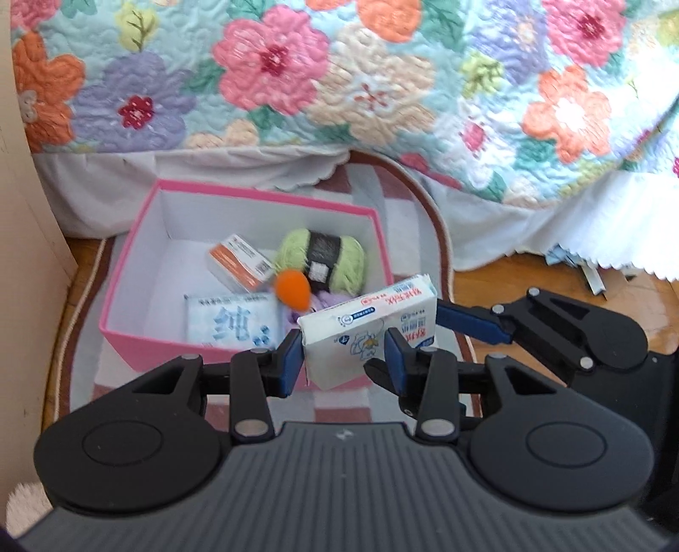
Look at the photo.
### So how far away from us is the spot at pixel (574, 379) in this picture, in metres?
0.112 m

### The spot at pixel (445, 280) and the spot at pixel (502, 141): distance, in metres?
0.245 m

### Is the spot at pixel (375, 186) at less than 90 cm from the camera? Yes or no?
yes

